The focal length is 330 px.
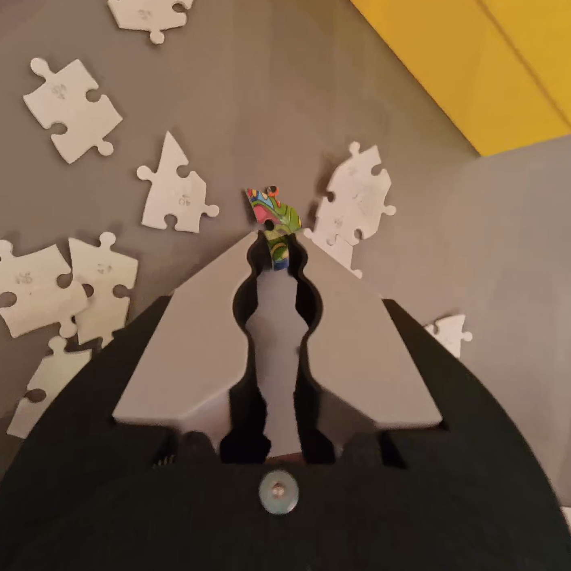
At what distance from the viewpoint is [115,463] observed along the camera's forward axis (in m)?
0.058

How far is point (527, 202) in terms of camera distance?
22.6cm

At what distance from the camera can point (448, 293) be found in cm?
19.9

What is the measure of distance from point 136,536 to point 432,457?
0.049m

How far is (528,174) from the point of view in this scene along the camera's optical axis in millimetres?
226

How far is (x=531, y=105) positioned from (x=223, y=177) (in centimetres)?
16.1

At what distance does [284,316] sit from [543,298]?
0.192m

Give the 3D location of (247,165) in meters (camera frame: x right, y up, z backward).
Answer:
(-0.018, 0.057, -0.151)

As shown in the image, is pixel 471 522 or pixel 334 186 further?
pixel 334 186

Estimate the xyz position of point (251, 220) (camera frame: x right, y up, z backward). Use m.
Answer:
(-0.016, 0.031, -0.152)

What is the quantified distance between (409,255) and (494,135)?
89 mm

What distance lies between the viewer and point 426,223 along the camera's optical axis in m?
0.192

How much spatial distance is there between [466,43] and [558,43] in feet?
0.123

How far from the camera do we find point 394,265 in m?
0.184

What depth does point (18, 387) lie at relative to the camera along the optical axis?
0.393 ft

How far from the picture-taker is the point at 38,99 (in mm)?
118

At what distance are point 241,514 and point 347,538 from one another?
0.015 meters

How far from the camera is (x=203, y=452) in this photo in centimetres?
5.9

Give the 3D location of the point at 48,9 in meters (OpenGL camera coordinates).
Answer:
(-0.093, 0.109, -0.120)

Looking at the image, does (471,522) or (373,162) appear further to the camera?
(373,162)
